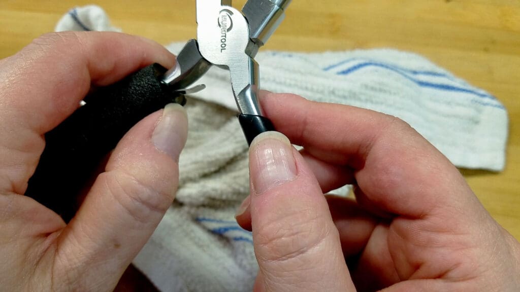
Question: Pixel (275, 143) closer than pixel (483, 63)?
Answer: yes

Question: Relative to the camera, is pixel (363, 90) nearer than pixel (445, 195)?
Answer: no

Question: Give the depth of the black foam grip @ (94, 136) relative to the camera. Report lengths in cm. Round it.
Answer: about 19 centimeters

Question: Tell me how far it is between the black foam grip @ (94, 136) and pixel (363, 90). Report lengths in cm. Round it.
Answer: about 12 centimeters

Question: distance from pixel (483, 63) to pixel (445, 195), in cm? Round it.
Answer: about 11 centimeters

